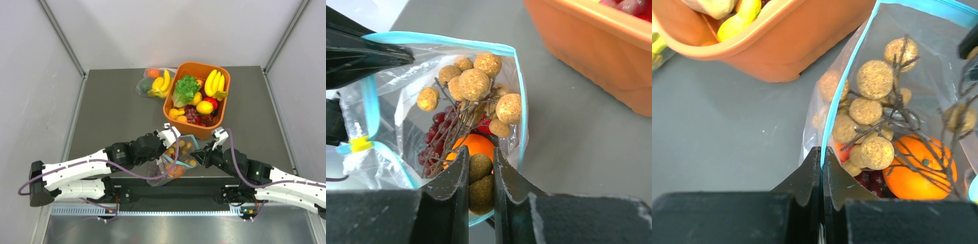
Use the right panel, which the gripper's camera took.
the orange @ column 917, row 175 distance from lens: 8.2 inches
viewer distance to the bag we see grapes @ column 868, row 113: 6.4 inches
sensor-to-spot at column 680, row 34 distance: 9.5 inches
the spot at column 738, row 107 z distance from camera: 15.0 inches
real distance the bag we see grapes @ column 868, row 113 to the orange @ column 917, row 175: 3.5 inches
